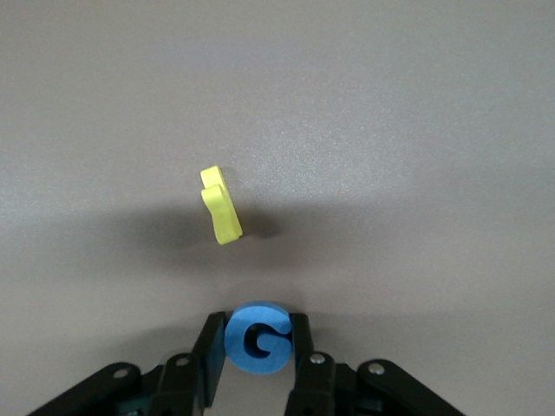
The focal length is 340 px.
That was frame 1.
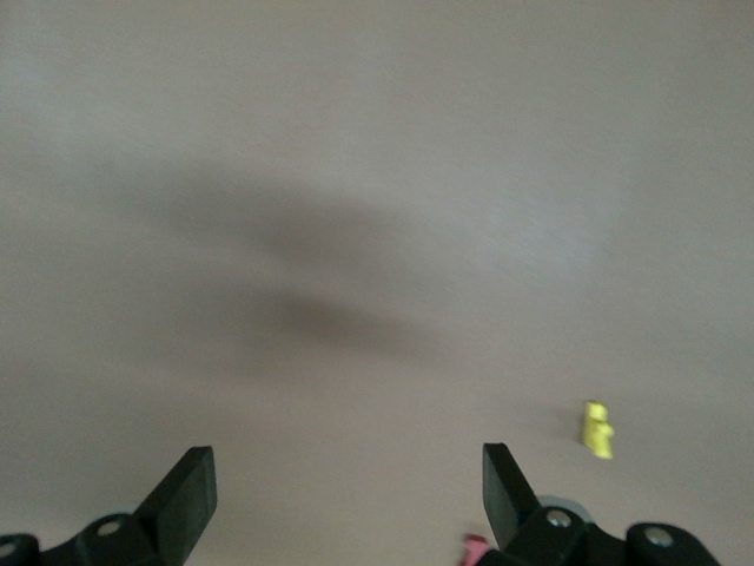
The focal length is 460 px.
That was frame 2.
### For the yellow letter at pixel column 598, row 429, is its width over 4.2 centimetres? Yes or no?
no

